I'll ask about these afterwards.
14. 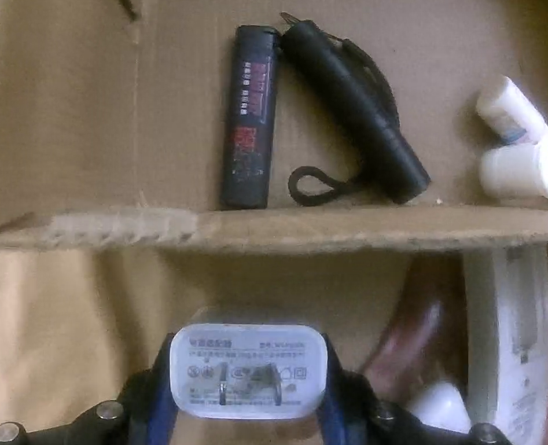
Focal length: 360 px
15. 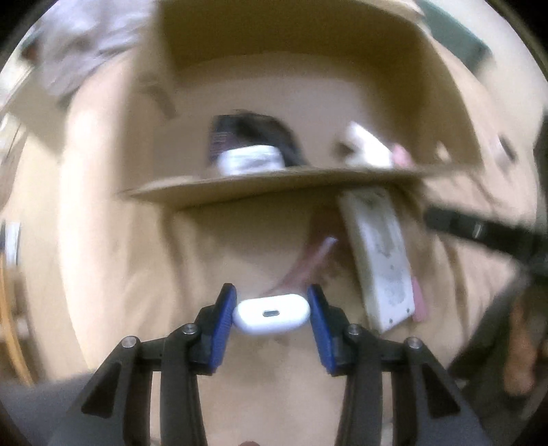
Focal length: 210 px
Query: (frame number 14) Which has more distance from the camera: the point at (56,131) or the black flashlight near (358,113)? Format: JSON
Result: {"result": "black flashlight near (358,113)"}
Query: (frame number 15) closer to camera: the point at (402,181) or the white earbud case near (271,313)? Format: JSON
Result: {"result": "white earbud case near (271,313)"}
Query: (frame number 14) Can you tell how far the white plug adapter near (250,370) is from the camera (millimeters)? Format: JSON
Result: {"result_mm": 82}
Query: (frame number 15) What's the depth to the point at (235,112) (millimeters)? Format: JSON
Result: {"result_mm": 172}
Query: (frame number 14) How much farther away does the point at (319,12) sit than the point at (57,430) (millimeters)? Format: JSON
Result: {"result_mm": 82}
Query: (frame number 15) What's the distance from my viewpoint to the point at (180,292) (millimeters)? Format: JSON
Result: {"result_mm": 151}
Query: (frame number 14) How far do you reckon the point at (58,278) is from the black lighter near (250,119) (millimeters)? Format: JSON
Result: {"result_mm": 99}
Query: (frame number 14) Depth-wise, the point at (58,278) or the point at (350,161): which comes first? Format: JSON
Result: {"result": "point at (58,278)"}
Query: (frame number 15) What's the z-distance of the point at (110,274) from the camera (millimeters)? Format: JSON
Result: {"result_mm": 147}
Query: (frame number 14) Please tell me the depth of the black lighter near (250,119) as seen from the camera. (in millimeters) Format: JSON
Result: {"result_mm": 135}
